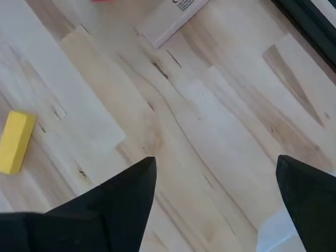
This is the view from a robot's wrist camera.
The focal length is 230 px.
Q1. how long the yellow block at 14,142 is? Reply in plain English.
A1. It's about 7.8 centimeters long.

